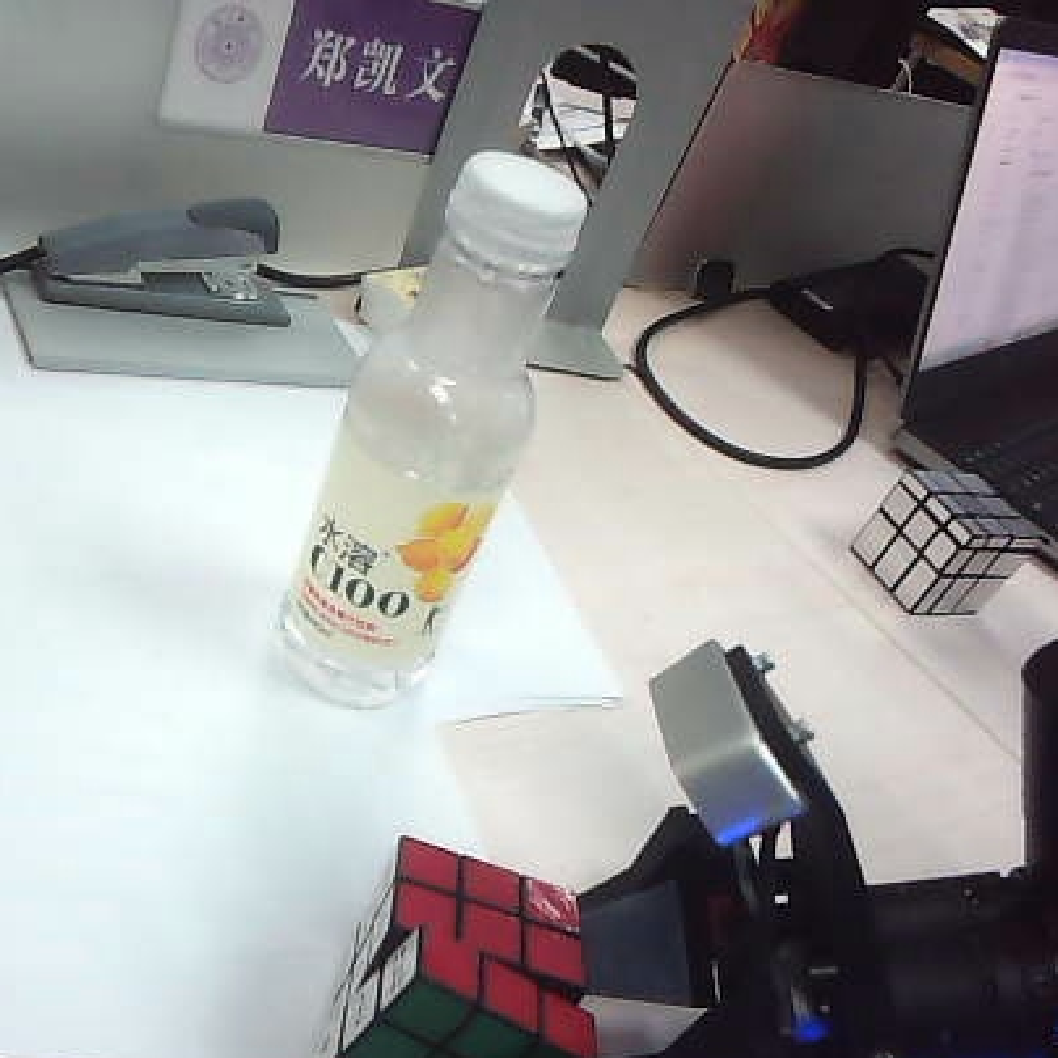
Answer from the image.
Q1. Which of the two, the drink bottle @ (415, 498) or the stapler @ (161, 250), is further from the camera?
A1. the stapler

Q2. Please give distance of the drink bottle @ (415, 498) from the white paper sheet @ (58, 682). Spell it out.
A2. one hundred forty-three millimetres

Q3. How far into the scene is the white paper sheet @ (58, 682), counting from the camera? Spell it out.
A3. four hundred twenty-four millimetres

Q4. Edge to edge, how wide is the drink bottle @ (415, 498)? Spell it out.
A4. sixty-two millimetres

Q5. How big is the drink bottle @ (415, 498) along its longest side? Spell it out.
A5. two hundred four millimetres

